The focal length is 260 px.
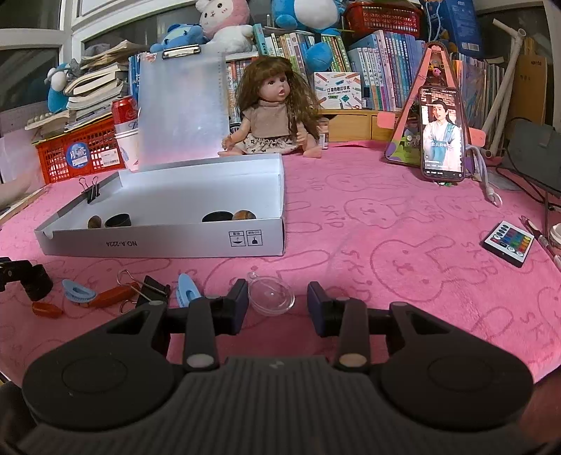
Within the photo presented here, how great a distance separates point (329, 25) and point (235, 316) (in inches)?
30.27

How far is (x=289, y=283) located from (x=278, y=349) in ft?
0.194

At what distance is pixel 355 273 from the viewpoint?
194mm

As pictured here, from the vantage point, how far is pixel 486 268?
0.175 metres

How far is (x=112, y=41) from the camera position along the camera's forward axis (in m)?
0.642

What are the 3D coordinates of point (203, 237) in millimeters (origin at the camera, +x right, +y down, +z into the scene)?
(-60, 12, 210)

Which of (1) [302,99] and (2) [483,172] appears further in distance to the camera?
(1) [302,99]

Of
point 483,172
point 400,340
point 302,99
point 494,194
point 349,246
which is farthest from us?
point 302,99

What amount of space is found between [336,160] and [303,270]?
0.342 meters

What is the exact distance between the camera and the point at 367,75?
555 mm

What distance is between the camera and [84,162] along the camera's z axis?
59.4cm

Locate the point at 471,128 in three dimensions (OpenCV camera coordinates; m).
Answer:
(0.362, -0.176, 0.364)

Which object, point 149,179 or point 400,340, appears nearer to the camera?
point 400,340

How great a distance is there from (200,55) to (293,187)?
449 millimetres

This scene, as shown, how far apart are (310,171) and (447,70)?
0.322 metres

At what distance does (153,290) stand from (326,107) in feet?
1.877

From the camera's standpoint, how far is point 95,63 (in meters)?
0.485

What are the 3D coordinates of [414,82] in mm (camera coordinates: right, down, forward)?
(243, -250, 368)

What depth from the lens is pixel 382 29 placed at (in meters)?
0.518

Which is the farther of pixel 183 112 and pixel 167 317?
pixel 183 112

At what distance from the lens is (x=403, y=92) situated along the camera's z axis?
0.587 m

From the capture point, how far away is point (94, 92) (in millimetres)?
502

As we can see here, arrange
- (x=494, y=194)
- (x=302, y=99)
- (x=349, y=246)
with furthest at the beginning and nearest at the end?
1. (x=302, y=99)
2. (x=494, y=194)
3. (x=349, y=246)
